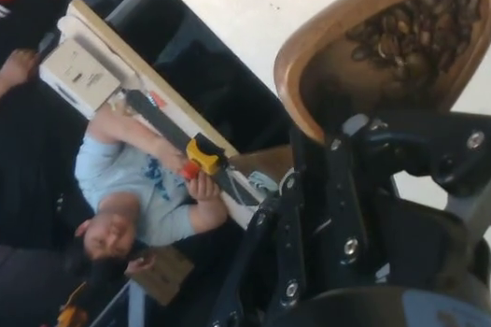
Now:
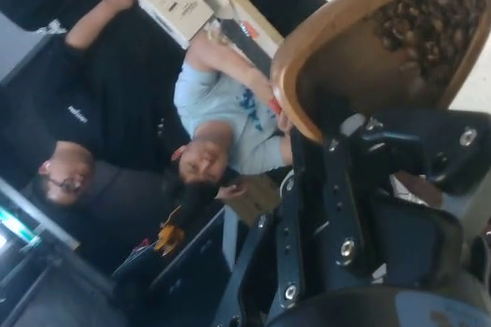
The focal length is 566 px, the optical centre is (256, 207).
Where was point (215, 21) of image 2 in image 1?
[120, 92]
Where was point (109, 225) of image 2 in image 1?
[0, 314]
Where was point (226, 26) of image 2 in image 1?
[131, 97]
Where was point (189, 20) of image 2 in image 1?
[94, 90]
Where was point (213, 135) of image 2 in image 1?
[119, 207]
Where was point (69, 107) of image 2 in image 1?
out of view
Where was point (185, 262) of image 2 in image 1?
out of view
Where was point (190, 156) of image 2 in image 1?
[96, 231]
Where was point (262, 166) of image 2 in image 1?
[171, 236]
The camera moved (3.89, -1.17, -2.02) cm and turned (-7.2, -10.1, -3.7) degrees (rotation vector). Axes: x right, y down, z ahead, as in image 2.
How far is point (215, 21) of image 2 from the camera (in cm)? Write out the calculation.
Same point in image 1: (120, 92)
Lens distortion: small
Corrected for the turn = (120, 92) rotated by (7.2, 10.1, 3.7) degrees = (229, 14)
Parallax in x = 229 - 215 = 14 px
Pixels from centre = 229 - 256 = -27 px
Depth = (focal length * move right - pixels from centre * move ahead) / parallax = (566 * 3.89 - (-27) * (-2.02)) / 14 = (2201.74 - 54.54) / 14 = 2147.2 / 14 = 153.4 cm
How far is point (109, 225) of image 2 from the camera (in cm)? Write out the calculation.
Same point in image 1: (0, 314)
Lens distortion: small
Corrected for the turn = (0, 314) rotated by (7.2, 10.1, 3.7) degrees = (111, 225)
Parallax in x = 111 - 109 = 2 px, too small to triangulate
Estimated depth: about 463.3 cm
